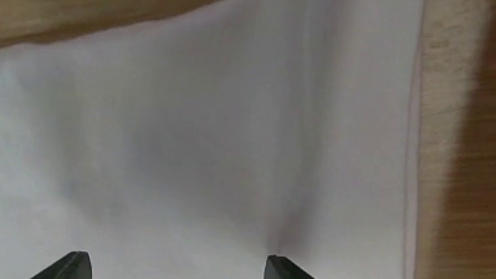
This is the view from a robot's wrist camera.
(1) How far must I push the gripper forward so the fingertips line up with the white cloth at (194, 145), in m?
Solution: Around 0.025 m to go.
